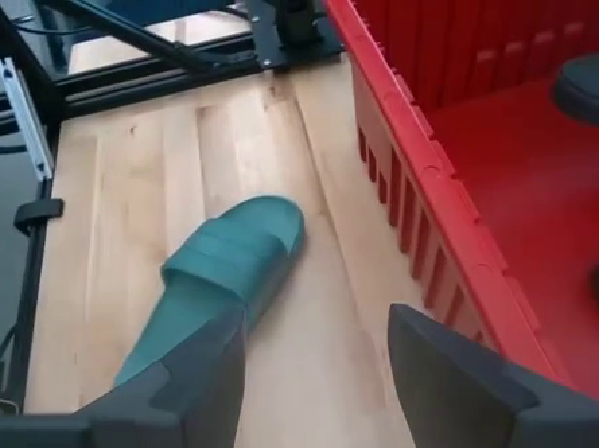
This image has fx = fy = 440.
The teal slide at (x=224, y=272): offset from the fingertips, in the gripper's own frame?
left 6.2 cm, then down 10.2 cm, then forward 25.4 cm

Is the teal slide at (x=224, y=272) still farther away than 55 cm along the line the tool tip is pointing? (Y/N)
N

